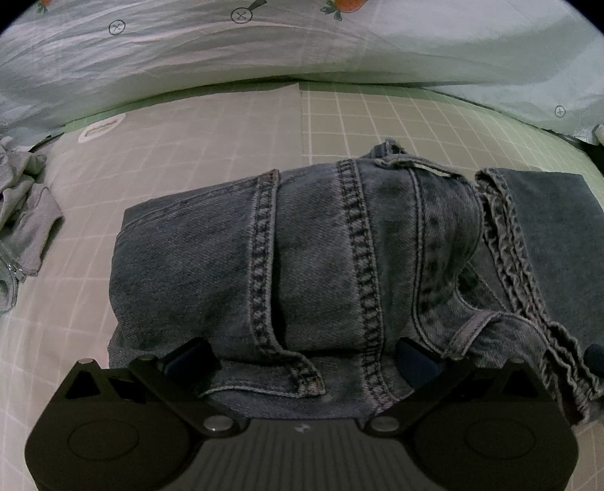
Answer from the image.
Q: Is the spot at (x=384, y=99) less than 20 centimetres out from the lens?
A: no
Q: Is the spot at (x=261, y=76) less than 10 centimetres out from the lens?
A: no
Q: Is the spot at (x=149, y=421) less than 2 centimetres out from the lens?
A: no
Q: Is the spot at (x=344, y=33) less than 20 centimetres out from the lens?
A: no
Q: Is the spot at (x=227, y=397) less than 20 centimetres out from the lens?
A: yes
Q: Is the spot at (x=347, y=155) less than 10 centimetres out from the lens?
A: no
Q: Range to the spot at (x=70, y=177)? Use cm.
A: Approximately 26.4 centimetres.
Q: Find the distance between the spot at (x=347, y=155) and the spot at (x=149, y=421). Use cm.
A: Around 25.6 centimetres.
